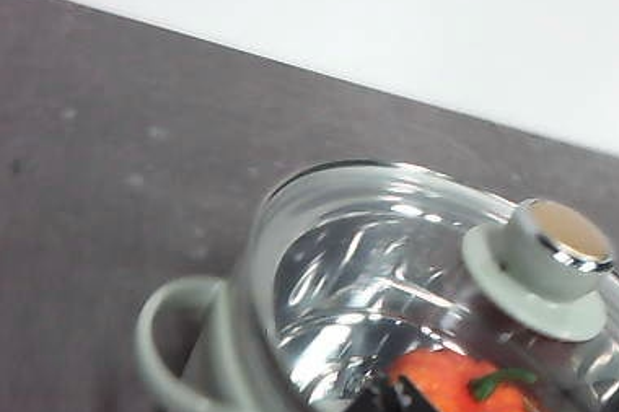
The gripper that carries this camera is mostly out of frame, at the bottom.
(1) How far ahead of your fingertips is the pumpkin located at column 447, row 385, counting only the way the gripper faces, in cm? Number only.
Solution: 20.2
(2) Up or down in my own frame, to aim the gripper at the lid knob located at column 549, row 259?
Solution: down
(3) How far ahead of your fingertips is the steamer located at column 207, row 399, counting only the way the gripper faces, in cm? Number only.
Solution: 11.1
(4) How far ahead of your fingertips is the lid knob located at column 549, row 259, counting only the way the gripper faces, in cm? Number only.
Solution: 15.4
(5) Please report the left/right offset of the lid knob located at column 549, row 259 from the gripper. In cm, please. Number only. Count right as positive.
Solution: 6.2
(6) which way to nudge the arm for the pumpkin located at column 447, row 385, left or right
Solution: right
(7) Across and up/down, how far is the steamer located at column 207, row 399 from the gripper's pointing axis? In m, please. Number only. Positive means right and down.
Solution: [-0.064, 0.068]
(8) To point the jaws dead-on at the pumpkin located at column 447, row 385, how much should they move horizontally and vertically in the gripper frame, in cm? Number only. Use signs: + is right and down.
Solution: [2.8, 11.6]
